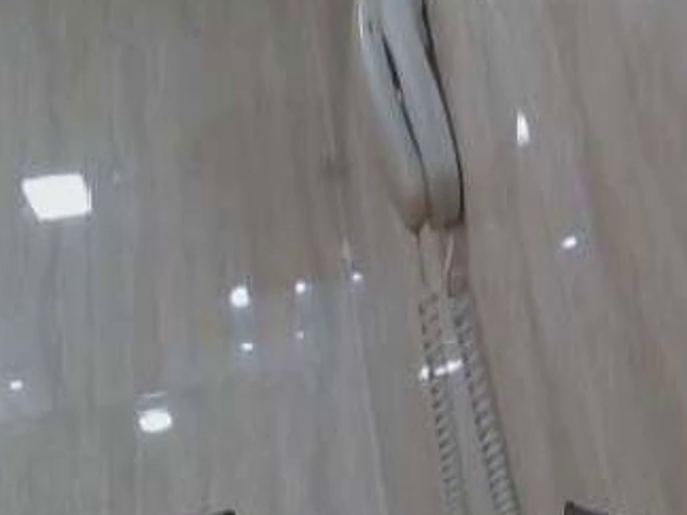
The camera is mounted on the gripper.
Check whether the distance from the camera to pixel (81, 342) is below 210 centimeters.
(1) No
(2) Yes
2

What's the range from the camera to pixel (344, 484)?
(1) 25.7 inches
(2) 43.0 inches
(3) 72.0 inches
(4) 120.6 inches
2

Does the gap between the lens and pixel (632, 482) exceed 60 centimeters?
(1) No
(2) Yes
1

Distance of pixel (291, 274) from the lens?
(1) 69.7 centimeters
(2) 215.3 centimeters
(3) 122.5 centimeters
3

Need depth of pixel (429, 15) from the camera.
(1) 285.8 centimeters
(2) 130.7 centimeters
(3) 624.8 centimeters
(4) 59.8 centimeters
4

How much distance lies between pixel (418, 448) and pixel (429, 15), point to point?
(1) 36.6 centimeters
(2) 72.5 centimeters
1

